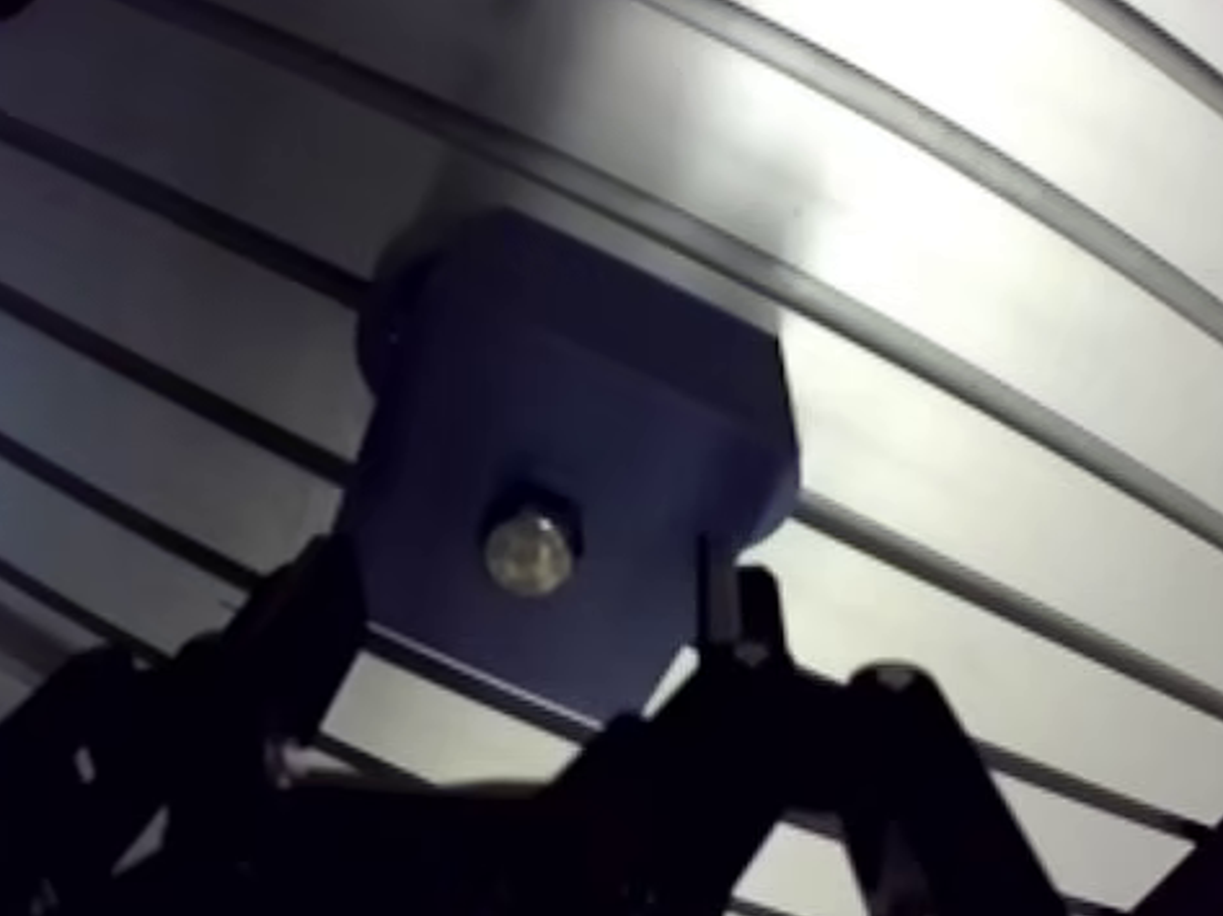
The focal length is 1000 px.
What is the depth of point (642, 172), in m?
0.225
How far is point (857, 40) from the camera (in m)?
0.211
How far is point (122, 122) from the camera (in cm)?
21.9
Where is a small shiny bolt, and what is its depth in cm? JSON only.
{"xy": [526, 549], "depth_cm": 17.9}
